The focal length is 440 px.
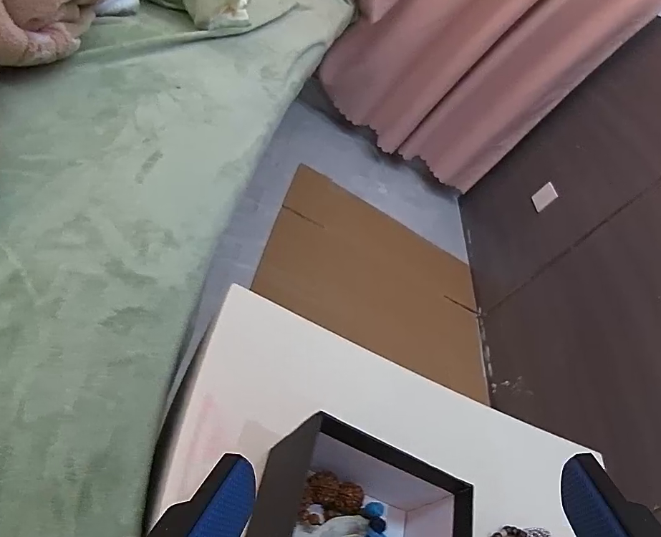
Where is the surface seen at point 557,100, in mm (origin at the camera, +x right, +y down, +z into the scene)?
(806, -662, 1407)

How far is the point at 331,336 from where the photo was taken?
32.0cm

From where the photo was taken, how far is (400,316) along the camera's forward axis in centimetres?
112.7

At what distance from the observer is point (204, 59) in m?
0.496

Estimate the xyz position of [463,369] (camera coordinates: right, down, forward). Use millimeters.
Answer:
(357, 269, 1125)

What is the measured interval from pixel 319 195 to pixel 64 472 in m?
1.159

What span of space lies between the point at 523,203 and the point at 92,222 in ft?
4.594

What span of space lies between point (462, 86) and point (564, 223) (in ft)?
2.020

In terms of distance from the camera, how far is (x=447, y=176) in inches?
66.33

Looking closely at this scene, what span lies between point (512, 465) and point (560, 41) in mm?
1479

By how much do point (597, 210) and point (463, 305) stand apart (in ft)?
1.670

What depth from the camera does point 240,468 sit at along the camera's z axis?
103 millimetres

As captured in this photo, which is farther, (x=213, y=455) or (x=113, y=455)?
(x=213, y=455)

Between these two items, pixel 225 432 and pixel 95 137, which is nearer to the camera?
pixel 225 432

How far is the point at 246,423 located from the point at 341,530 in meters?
0.081

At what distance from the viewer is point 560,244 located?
44.82 inches

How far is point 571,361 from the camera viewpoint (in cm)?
91.2

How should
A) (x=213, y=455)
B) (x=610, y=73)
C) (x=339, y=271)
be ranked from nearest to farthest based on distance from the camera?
(x=213, y=455) < (x=339, y=271) < (x=610, y=73)

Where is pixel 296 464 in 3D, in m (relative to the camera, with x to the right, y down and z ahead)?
(-0.017, 0.087, 0.185)

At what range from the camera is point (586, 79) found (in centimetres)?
138.2

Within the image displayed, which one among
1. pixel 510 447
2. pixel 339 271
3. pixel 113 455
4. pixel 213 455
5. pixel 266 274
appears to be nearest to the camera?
pixel 113 455

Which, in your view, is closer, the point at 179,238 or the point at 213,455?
the point at 213,455

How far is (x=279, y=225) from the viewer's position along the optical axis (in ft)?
3.625
